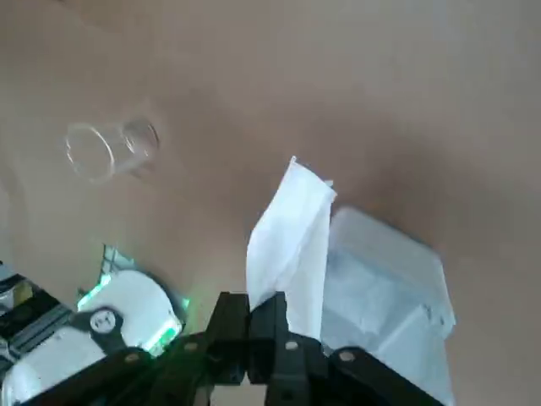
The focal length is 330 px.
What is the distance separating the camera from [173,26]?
0.413 meters

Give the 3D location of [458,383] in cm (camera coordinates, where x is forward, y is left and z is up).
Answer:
(46.5, -26.6, -25.4)

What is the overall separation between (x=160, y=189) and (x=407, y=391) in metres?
0.498

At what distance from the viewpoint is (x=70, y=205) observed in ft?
2.039

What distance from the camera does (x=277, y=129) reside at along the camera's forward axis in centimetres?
41.7

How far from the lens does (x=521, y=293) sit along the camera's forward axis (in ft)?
1.264

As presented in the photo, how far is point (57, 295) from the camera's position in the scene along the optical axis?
2.516 feet

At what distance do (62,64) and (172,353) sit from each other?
0.563 metres

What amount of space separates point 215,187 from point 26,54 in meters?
0.377

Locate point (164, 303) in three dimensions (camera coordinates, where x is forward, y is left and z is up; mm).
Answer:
(593, 198, -176)

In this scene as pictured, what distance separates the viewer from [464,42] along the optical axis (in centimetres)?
31.5

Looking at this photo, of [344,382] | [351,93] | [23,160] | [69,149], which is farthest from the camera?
[23,160]

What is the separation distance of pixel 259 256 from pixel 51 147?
592mm

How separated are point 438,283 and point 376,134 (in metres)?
0.176

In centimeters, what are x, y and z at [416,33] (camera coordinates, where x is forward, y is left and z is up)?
(32.6, -14.4, 17.4)

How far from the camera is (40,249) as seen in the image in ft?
2.357

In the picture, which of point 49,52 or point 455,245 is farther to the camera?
point 49,52

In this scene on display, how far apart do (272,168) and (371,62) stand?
174 millimetres

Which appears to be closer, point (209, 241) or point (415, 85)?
point (415, 85)

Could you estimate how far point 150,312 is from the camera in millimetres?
568

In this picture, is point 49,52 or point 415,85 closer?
point 415,85

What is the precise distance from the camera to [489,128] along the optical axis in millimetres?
335

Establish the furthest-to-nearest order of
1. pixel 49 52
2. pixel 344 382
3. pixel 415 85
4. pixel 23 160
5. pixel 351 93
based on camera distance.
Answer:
pixel 23 160
pixel 49 52
pixel 351 93
pixel 415 85
pixel 344 382
